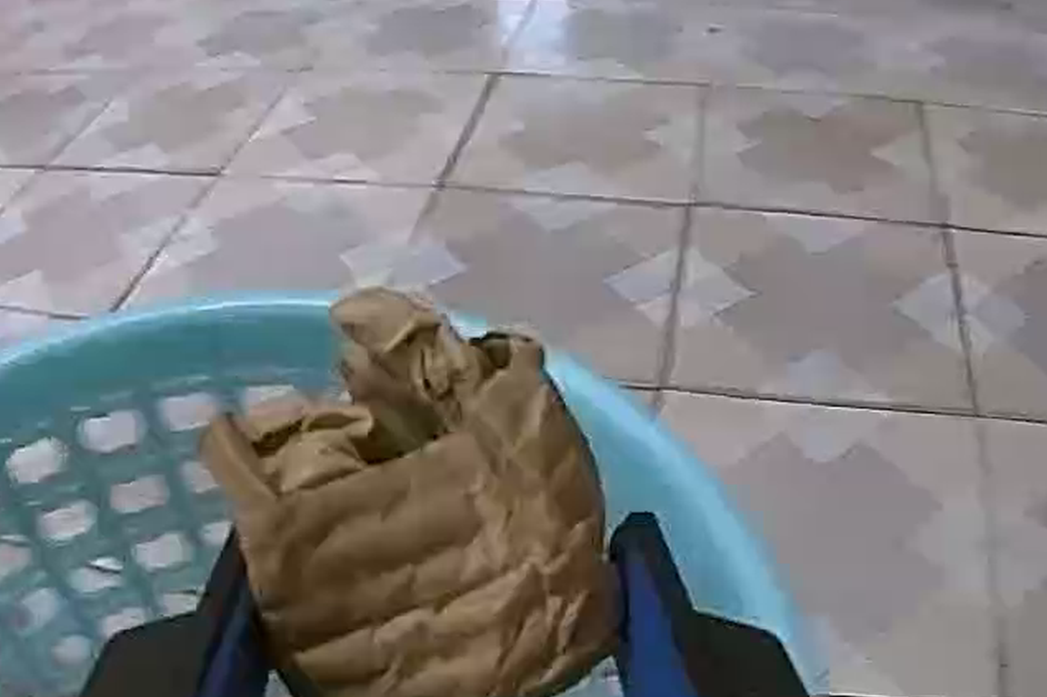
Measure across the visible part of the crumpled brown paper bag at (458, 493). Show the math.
Actual span ≈ 4.1 cm
Edges: (246, 564), (589, 450)
Span in pixels = √((589 - 246)² + (564 - 450)²) = 361 px
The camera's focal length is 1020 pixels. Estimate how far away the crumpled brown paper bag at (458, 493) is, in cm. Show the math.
Distance from the camera = focal length · actual span / span in pixels = 1020 · 4.1 / 361 = 11.6 cm
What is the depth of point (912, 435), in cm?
84.3
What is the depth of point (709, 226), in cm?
112.9
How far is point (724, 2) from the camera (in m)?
1.622
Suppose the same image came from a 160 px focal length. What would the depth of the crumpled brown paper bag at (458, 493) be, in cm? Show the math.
Distance from the camera = focal length · actual span / span in pixels = 160 · 4.1 / 361 = 1.8 cm
